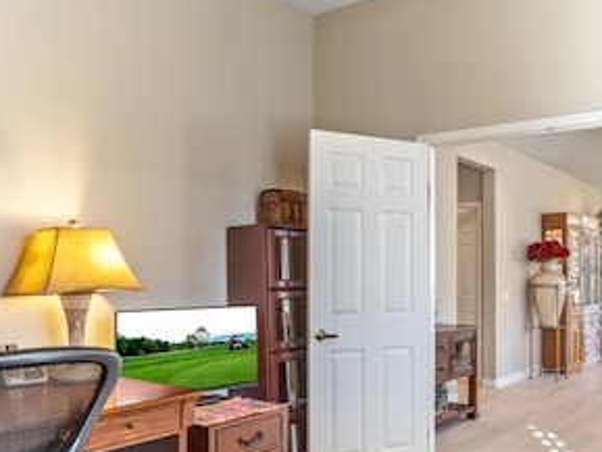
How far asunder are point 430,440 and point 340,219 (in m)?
1.50

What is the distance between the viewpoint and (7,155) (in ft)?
9.72

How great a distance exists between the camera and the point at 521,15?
3.55m

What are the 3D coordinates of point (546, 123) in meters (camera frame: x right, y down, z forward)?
(1.40, -0.58, 3.39)

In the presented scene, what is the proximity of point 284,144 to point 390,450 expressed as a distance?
2.11 m

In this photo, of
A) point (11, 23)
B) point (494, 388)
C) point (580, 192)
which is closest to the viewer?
point (11, 23)

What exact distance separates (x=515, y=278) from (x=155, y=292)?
16.5 ft

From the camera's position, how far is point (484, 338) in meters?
6.67

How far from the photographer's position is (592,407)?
18.0 ft

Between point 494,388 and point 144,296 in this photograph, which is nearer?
point 144,296

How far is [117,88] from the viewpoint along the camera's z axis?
11.2ft

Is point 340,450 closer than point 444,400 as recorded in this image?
Yes

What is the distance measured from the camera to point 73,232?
2.84 meters

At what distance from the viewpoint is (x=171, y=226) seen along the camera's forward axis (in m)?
3.57

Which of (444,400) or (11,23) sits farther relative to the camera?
(444,400)

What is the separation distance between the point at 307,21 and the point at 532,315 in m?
4.74

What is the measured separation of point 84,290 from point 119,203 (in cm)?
73

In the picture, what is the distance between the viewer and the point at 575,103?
3298 millimetres

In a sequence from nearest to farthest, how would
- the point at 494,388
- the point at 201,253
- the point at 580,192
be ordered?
the point at 201,253
the point at 494,388
the point at 580,192

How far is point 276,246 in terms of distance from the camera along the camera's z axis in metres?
3.65

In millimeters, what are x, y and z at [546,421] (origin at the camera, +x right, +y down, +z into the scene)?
(2114, 1683, 4950)

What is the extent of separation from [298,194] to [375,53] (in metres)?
1.14

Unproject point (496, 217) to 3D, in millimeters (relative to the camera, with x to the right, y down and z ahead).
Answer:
(2251, -93, 6831)
